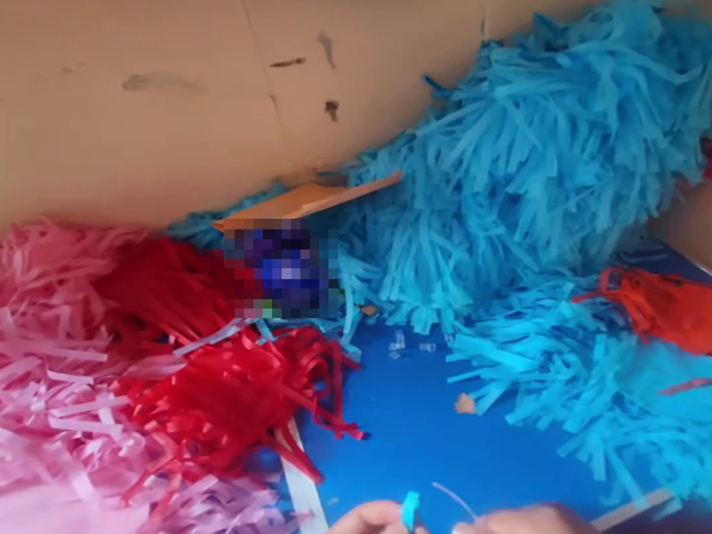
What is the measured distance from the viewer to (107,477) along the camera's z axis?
0.398m

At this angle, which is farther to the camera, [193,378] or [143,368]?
[143,368]

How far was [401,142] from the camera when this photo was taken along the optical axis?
516 mm

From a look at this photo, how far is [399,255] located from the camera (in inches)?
19.81

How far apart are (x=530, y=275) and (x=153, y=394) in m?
0.423

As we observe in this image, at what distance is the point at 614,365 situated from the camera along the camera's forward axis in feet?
1.398

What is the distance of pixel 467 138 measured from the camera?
0.448m

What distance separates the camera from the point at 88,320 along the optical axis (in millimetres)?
525

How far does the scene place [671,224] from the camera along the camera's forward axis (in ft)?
1.806

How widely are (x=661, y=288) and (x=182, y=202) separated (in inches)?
26.32

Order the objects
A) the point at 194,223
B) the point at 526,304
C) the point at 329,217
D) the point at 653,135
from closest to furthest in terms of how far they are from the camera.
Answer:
the point at 653,135 < the point at 526,304 < the point at 329,217 < the point at 194,223

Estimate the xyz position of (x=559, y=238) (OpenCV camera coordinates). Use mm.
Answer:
(239, -43, 466)

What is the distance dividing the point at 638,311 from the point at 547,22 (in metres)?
0.460

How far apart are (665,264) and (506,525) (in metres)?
0.511

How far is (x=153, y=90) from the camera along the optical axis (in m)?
0.467

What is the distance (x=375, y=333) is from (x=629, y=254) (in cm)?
39.1

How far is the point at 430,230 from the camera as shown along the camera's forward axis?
48.0 cm

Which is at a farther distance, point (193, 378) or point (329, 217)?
point (329, 217)

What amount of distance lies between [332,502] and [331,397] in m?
0.118

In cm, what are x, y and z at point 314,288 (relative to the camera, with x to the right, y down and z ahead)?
(-4.9, 3.5, 54.0)

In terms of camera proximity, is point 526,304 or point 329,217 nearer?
point 526,304

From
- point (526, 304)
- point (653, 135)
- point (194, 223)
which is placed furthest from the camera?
point (194, 223)

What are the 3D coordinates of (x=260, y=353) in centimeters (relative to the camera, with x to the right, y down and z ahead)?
(-9.9, 12.4, 48.1)
